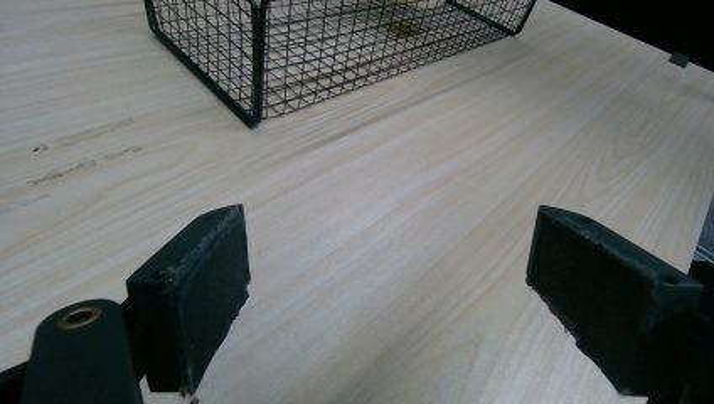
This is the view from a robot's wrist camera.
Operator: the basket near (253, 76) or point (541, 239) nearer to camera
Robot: The closer one is point (541, 239).
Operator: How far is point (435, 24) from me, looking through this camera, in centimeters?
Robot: I'd estimate 42.0 centimeters.
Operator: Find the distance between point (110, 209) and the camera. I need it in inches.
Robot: 7.0 inches.
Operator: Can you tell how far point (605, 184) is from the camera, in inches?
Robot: 10.5 inches or so.
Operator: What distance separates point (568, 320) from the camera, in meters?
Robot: Somewhere near 0.084 meters.
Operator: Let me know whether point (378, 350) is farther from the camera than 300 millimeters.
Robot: nope
